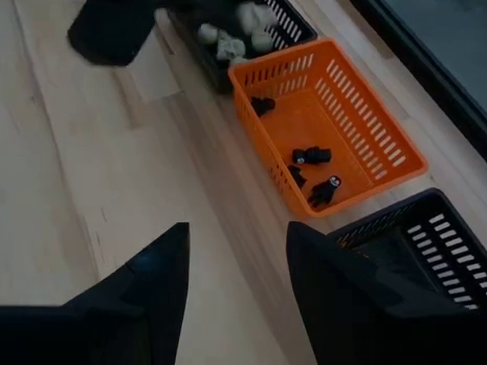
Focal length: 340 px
fingertip-to-orange basket at (358, 117) lateral offset (inches; positive means left) = -5.3
forward distance from the gripper tips along the gripper's pointing direction to the orange basket at (358, 117) (inches) = 8.8
